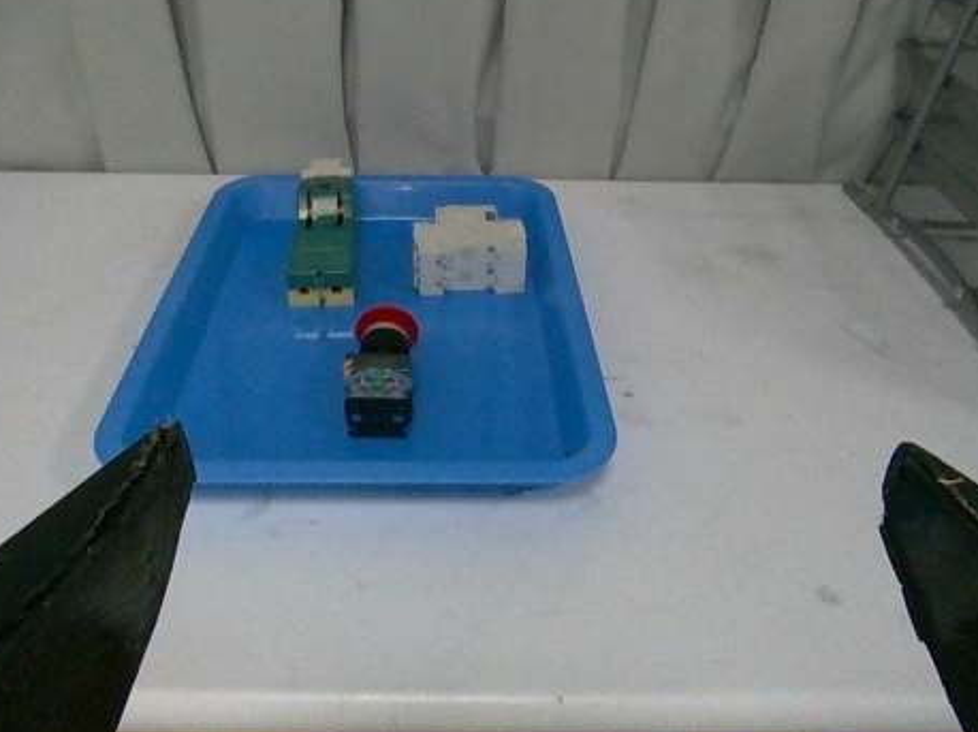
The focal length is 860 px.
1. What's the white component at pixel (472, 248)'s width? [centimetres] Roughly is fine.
8 cm
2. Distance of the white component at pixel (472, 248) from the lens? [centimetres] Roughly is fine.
58 cm
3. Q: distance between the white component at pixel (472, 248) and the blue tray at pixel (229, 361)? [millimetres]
176 mm
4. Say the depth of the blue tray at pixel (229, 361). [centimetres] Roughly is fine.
53 cm
